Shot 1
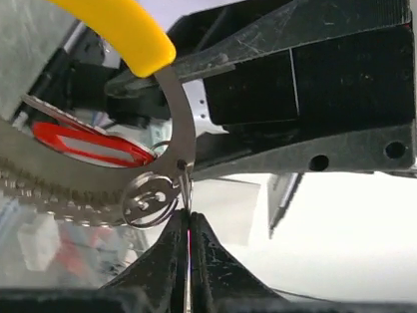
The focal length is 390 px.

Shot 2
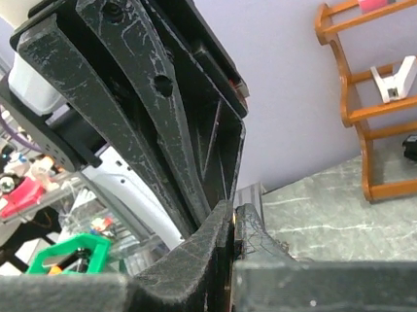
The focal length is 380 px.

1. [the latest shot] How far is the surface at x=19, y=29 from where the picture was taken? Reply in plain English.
The depth is 169mm.
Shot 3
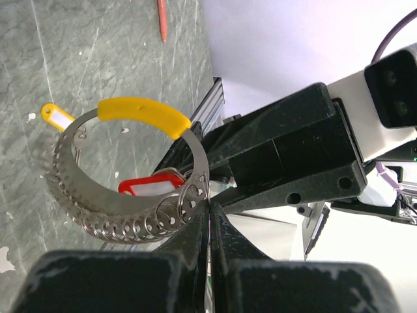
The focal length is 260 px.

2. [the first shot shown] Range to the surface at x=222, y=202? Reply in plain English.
Looks like 1639mm.
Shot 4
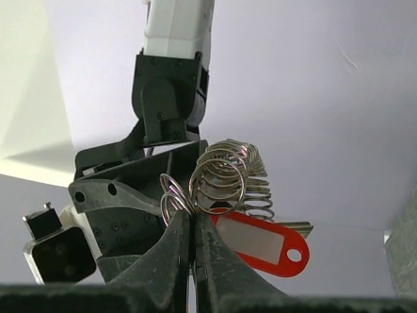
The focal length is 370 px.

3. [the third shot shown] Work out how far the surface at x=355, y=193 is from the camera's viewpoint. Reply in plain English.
Maybe 155mm.
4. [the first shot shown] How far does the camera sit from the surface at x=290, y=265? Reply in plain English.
About 2102mm from the camera.
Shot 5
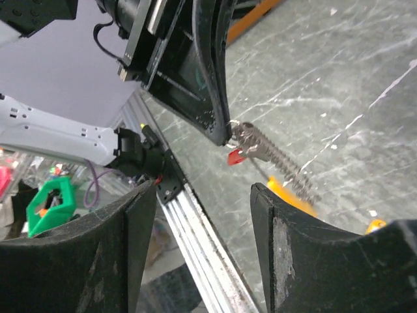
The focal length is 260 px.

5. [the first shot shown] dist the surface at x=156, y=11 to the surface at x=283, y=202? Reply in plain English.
Best guess: 442mm.
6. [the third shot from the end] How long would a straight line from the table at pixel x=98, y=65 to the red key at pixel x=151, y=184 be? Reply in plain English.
They're about 250mm apart.
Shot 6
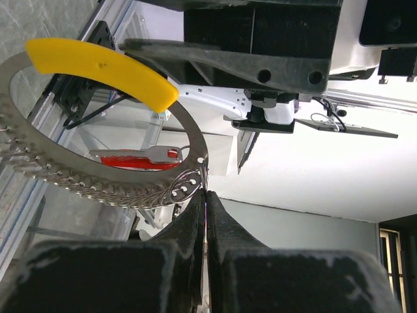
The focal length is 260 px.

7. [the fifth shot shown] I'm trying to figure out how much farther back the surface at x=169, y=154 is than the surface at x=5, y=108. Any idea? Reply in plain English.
Around 249mm deeper.
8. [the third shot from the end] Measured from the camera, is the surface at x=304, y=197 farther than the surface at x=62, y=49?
yep
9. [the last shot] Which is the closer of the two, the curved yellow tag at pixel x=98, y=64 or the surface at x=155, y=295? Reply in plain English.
The nearer one is the surface at x=155, y=295.
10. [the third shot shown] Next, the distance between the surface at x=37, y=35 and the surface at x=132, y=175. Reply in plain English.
About 244mm apart.
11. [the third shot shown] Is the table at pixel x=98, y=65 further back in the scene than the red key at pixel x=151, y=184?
yep
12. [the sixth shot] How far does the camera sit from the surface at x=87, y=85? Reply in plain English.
Roughly 454mm from the viewpoint.
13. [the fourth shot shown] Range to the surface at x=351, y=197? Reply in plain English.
Around 944mm.
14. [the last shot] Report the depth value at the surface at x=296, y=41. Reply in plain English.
Looks like 154mm.
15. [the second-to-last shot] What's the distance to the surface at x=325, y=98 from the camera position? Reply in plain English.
Its depth is about 433mm.
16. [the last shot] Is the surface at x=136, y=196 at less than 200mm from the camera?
yep
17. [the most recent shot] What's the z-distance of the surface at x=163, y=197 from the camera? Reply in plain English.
It's roughly 143mm from the lens.
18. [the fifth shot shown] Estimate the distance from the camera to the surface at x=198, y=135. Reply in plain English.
Maybe 588mm.
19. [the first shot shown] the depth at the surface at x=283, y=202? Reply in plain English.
The depth is 758mm.
